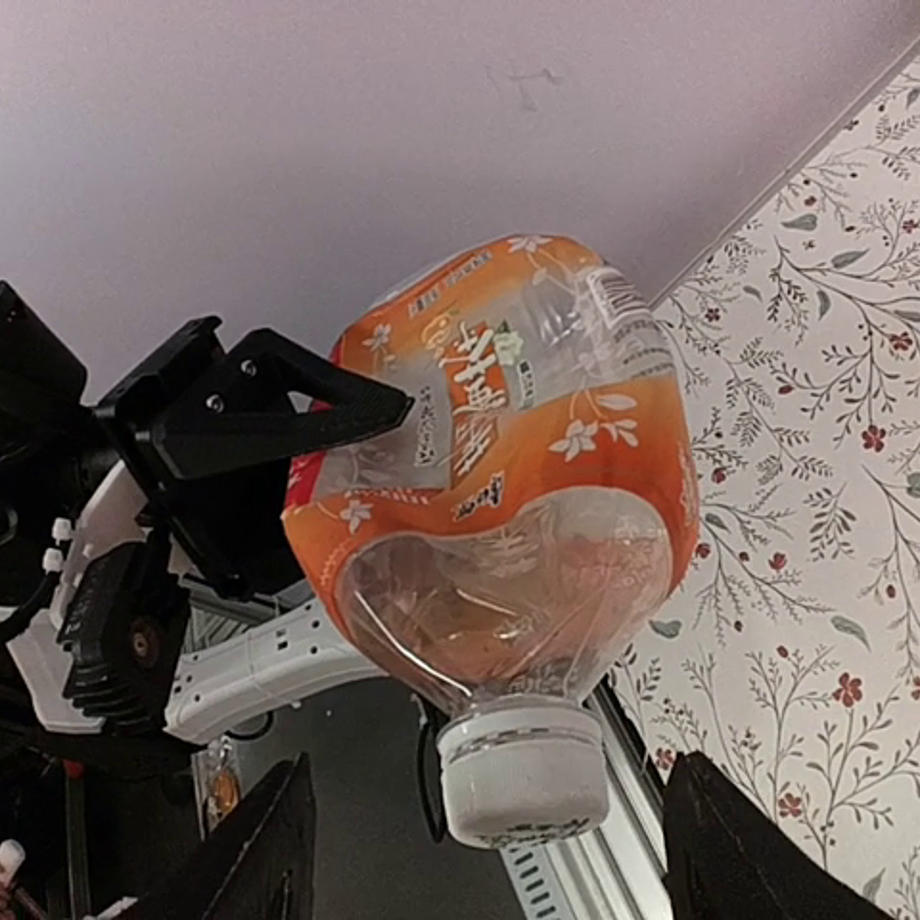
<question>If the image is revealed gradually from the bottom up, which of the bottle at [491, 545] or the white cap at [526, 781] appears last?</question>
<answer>the bottle</answer>
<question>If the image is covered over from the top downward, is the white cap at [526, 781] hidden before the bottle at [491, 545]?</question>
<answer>no</answer>
